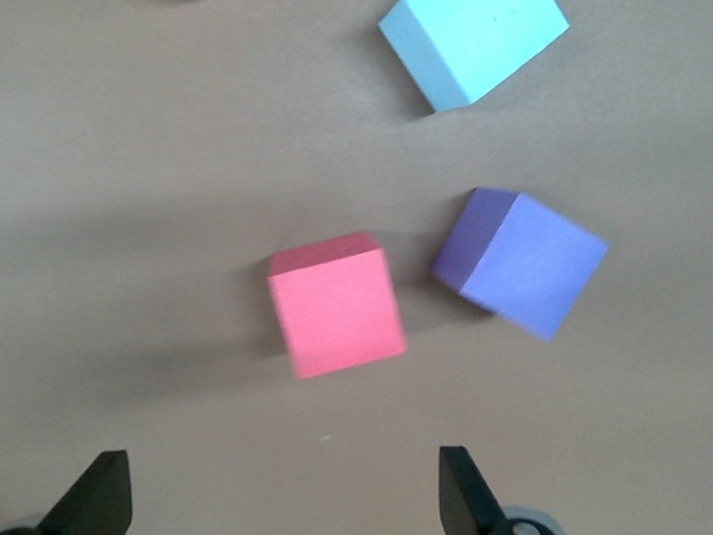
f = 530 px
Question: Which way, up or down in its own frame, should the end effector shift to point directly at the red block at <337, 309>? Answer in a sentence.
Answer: In the gripper frame, the vertical direction toward the red block at <337, 309> is up.

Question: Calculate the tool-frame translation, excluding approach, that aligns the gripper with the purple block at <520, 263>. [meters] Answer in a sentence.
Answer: The alignment correction needed for the purple block at <520, 263> in the gripper's frame is 0.117 meters right and 0.048 meters up.

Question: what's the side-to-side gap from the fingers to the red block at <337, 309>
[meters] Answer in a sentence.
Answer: The lateral shift required before the jaws line up with the red block at <337, 309> is 0.021 meters right.

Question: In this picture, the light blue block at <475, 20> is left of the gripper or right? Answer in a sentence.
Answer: In this image, the light blue block at <475, 20> sits on the gripper's right.

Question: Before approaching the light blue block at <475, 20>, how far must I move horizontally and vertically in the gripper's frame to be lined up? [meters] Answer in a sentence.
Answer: The sideways and vertical offset from the gripper's axis to the light blue block at <475, 20> is 0.085 meters right and 0.165 meters up.

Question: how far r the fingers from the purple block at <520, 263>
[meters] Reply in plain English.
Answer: Straight-line range from the fingertips to the purple block at <520, 263>: 0.171 meters.

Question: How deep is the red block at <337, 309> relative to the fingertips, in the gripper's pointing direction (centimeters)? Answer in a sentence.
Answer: The remaining forward travel before the fingers are even with the red block at <337, 309> is 11.5 centimeters.

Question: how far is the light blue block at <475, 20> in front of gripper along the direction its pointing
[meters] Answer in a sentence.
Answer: Along the gripper's pointing direction, the light blue block at <475, 20> lies ahead of the fingertips by 0.101 meters.

